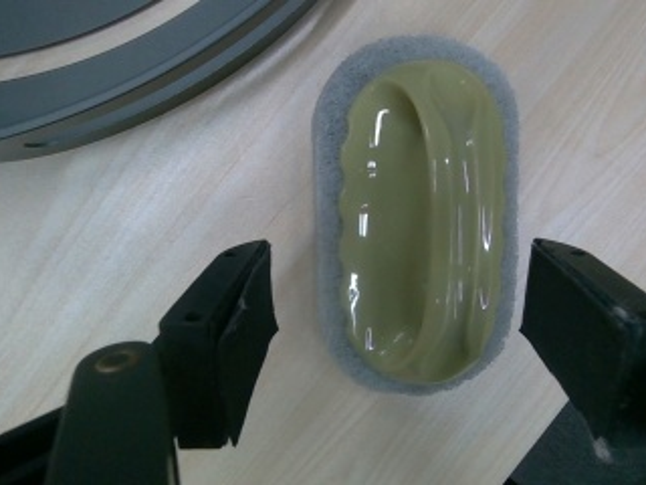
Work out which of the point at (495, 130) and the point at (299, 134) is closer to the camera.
The point at (495, 130).
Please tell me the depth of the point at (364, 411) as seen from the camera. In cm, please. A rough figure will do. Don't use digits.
Nineteen centimetres.
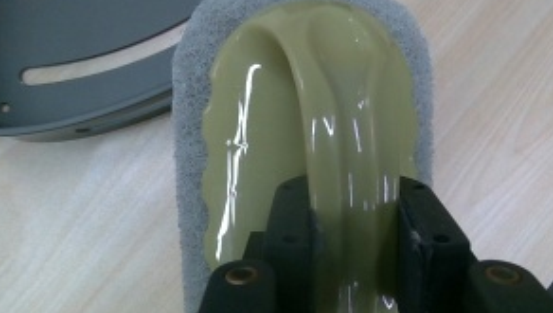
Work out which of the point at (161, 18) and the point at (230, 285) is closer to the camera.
The point at (230, 285).
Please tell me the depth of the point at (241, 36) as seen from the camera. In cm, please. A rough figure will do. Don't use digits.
Ten centimetres.
